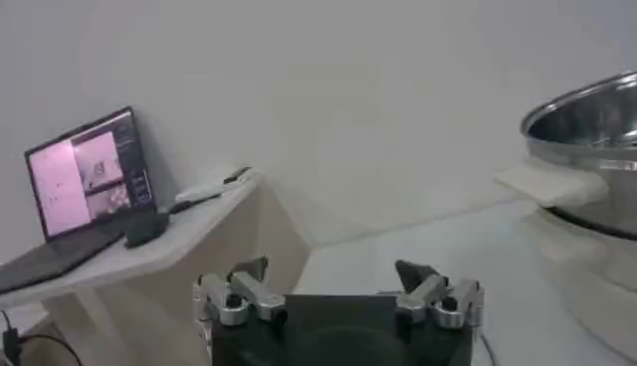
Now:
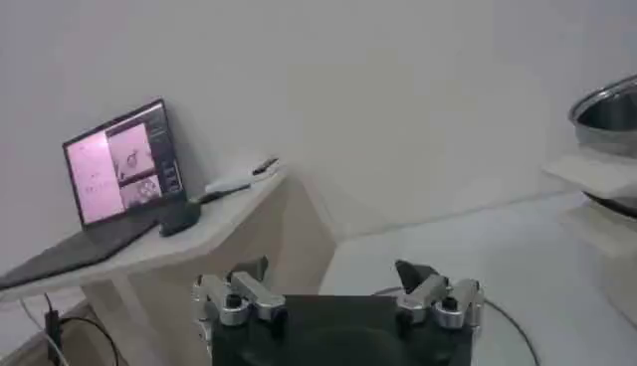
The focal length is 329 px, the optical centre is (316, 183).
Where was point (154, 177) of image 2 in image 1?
[123, 186]
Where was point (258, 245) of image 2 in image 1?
[231, 254]
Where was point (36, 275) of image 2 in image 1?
out of view
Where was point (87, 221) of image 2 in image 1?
[50, 232]
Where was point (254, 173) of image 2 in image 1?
[225, 182]
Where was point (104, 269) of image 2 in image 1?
[68, 282]
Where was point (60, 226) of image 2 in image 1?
[20, 239]
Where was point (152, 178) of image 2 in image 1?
[121, 187]
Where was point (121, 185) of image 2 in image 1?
[88, 195]
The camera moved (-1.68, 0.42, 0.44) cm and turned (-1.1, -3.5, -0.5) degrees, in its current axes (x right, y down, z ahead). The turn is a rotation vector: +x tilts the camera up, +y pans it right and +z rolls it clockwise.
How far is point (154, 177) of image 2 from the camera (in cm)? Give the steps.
Same point in image 1: (123, 186)
Lens distortion: small
Without the rotation = (123, 186) rotated by (1.1, 3.5, 0.5) degrees = (149, 178)
Shift in x = 149 - 154 = -5 px, too small to triangulate
Depth by eye ~ 79.8 cm
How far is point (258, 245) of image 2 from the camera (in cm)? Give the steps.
Same point in image 1: (231, 254)
Lens distortion: small
Without the rotation = (231, 254) rotated by (1.1, 3.5, 0.5) degrees = (252, 246)
Shift in x = 252 - 258 = -6 px, too small to triangulate
Depth by eye ~ 85.4 cm
